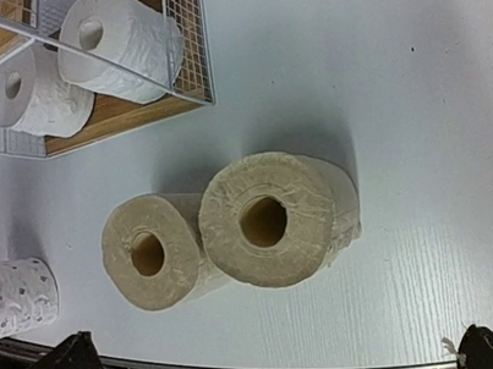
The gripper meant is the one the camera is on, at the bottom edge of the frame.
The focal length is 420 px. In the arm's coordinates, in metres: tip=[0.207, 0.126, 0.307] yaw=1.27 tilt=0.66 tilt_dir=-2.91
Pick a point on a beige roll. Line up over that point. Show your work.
Beige roll: at (278, 210)
Where the gripper would land: (398, 231)
Gap right in the image ≈ -0.092 m
Gap up in the image ≈ 0.025 m
Image right, in the arm's axes = (cos(yaw), sin(yaw)) = (cos(1.27), sin(1.27)) = (0.296, 0.955)
Image up, in the arm's axes = (-sin(yaw), cos(yaw)) = (-0.955, 0.296)
Move = gap right × image right + gap up × image up = -0.092 × (0.296, 0.955) + 0.025 × (-0.955, 0.296) = (-0.051, -0.080) m
Target = tip + move = (0.207, 0.126) + (-0.051, -0.080) = (0.156, 0.046) m
Distance to move = √((-0.051)² + (-0.080)²) = 0.095 m
Lined up to begin with (within 0.02 m)? 0.095 ≥ 0.02, so no
